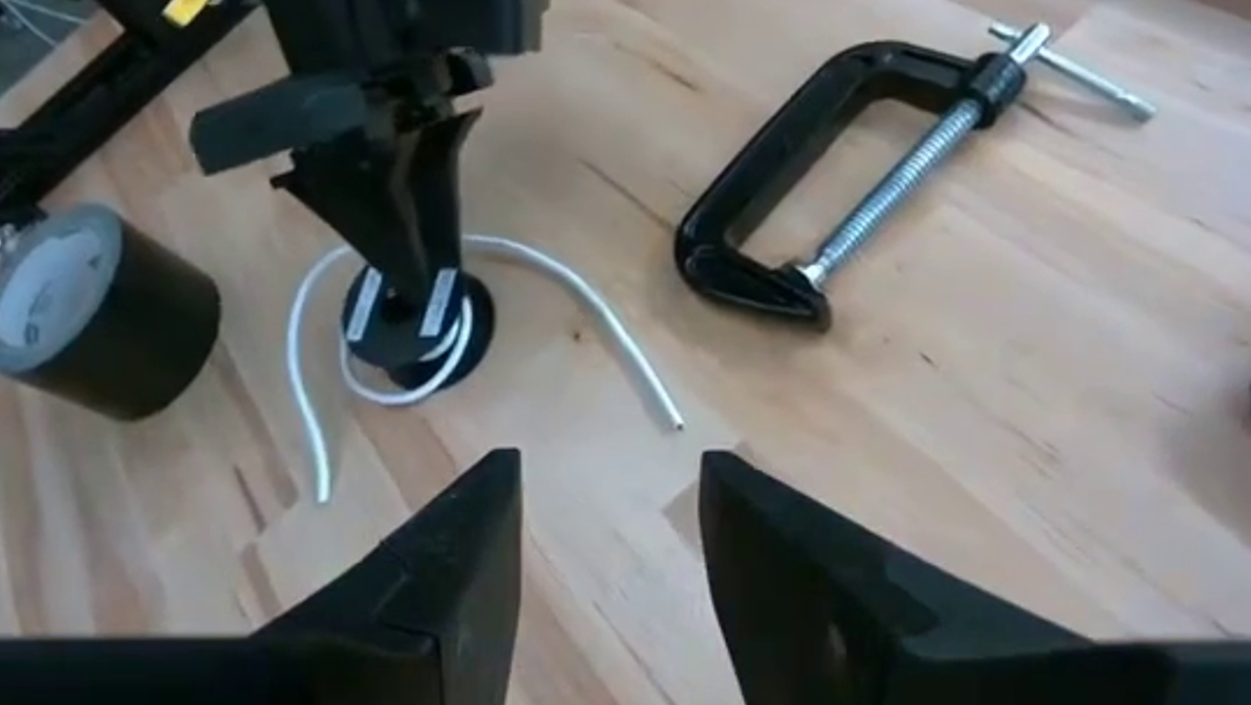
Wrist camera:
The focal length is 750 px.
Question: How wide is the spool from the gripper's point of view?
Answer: Maybe 4.8 in.

